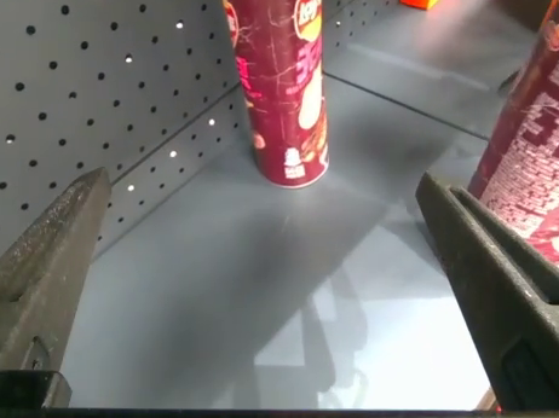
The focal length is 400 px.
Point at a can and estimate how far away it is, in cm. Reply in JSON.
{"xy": [271, 9], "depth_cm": 24.2}
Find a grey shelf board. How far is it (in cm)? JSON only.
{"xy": [269, 302], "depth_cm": 29.6}
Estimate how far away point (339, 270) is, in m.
0.30
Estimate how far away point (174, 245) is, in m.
0.34
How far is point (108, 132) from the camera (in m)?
0.32
